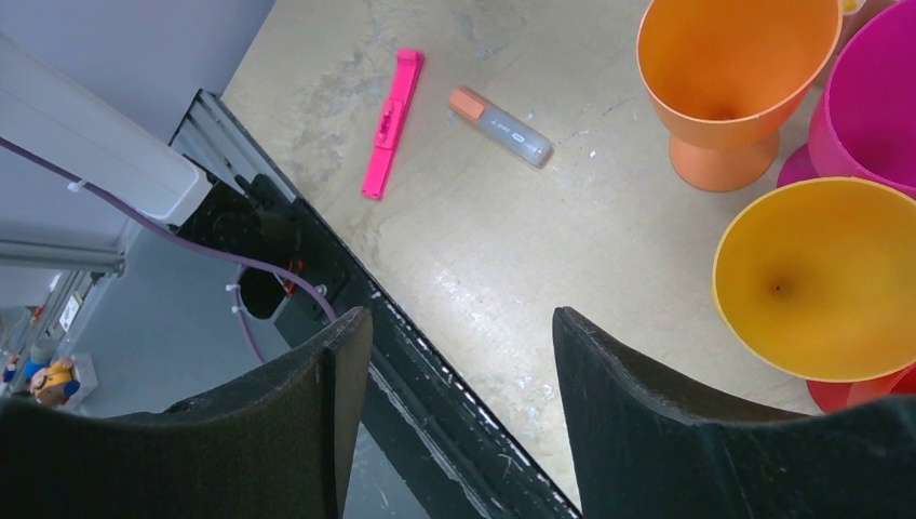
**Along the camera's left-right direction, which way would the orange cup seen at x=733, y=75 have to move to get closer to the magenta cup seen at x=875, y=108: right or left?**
Right

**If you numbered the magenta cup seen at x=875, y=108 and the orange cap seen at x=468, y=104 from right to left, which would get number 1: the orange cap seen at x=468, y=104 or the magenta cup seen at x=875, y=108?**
The magenta cup

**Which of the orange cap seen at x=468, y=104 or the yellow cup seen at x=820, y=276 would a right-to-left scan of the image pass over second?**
The orange cap

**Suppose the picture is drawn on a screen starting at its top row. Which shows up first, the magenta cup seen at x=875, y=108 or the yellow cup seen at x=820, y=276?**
The magenta cup

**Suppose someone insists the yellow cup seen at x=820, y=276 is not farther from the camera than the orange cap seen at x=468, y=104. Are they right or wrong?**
Right

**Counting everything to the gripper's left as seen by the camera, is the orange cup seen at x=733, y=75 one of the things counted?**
No

